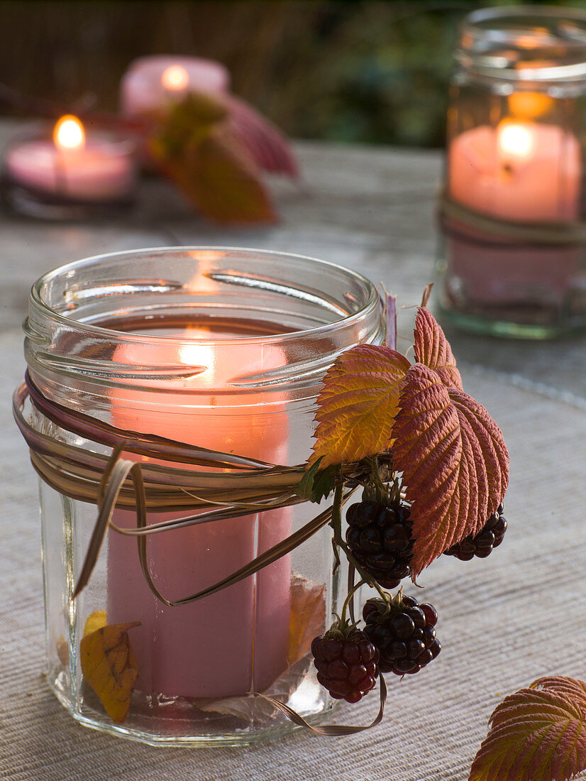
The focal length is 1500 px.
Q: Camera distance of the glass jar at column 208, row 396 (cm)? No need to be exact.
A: 36 cm
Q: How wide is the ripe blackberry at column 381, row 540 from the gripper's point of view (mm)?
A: 15 mm
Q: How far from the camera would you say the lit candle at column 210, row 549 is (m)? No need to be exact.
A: 0.38 m
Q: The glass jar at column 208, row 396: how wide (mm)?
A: 73 mm
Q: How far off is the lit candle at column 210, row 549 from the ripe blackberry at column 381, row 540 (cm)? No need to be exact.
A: 5 cm
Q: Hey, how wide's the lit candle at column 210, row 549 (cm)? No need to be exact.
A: 4 cm
